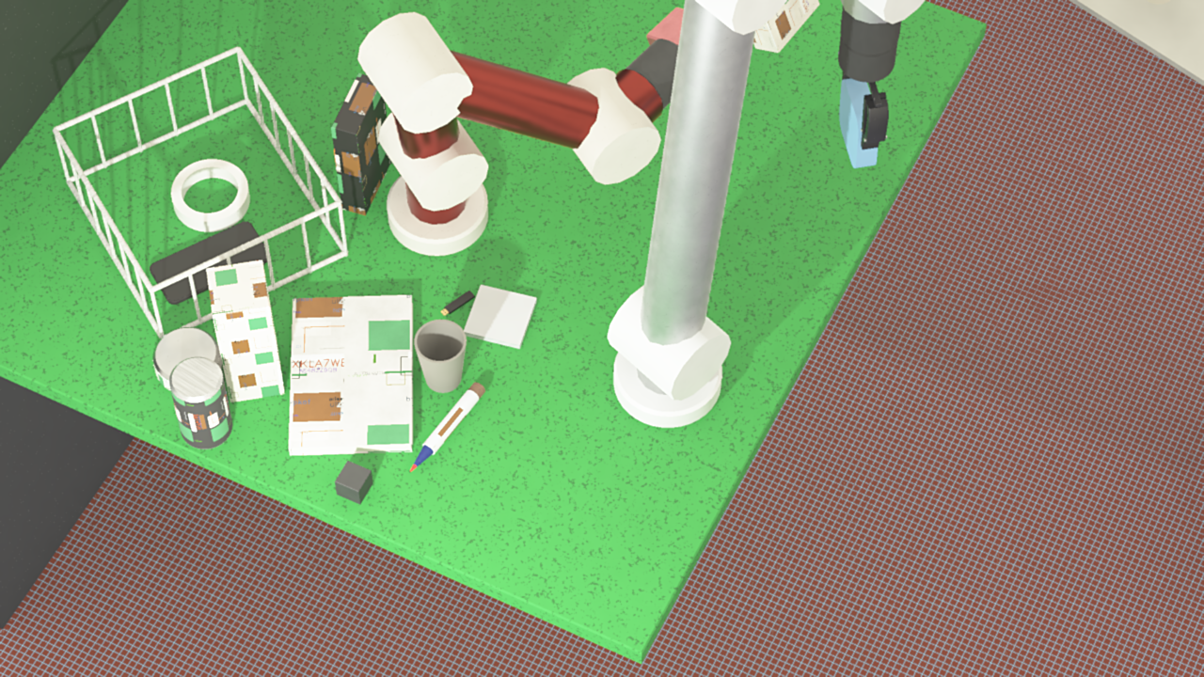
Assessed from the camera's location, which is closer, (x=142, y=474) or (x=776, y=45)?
(x=776, y=45)

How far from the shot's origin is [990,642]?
4437 millimetres

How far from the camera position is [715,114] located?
125.15 inches

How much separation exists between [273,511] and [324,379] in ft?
3.15

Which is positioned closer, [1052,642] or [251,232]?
[251,232]

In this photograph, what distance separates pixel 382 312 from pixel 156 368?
0.30m

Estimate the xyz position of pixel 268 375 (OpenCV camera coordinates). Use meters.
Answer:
(-0.421, 0.047, 3.611)

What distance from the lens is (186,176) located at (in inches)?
150.05

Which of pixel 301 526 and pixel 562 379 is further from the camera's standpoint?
pixel 301 526

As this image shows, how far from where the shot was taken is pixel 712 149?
3.23 meters

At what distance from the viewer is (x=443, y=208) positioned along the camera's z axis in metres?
3.69

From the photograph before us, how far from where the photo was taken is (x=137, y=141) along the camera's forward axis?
3.84 meters

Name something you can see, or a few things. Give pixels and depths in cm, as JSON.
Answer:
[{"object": "cube", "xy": [354, 482], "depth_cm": 354.5}, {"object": "box", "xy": [245, 330], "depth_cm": 351.7}]

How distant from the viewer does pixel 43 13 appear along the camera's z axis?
3.79 meters

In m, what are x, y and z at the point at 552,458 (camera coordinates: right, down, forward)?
(-0.062, 0.151, 3.603)

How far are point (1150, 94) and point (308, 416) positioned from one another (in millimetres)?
2006

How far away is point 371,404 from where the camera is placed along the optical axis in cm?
362.3

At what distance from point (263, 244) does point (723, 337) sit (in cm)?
65.0
